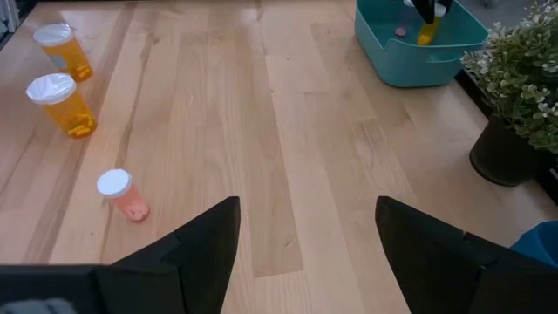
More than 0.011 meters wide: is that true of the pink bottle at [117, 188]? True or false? true
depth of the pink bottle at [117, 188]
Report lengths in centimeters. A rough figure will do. 24 centimeters
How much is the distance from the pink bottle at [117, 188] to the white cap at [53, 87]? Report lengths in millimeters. 163 millimeters
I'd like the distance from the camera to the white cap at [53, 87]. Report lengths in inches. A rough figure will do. 12 inches
